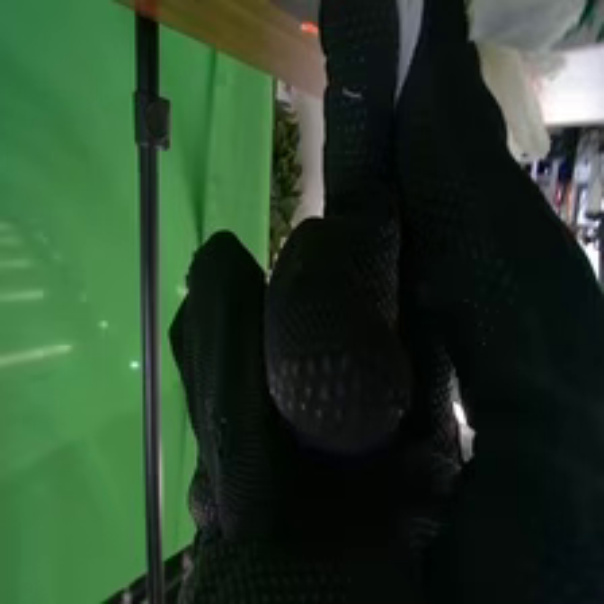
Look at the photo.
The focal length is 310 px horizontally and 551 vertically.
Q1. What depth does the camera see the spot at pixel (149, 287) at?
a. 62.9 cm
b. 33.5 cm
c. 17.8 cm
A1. b

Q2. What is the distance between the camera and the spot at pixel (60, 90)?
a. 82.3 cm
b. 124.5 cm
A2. a

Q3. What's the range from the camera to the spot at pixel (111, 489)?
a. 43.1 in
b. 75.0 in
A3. a

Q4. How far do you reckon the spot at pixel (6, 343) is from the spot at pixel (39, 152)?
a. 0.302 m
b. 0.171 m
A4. a

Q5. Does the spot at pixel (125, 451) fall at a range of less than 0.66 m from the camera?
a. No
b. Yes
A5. a

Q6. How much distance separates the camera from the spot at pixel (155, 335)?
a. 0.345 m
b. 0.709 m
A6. a

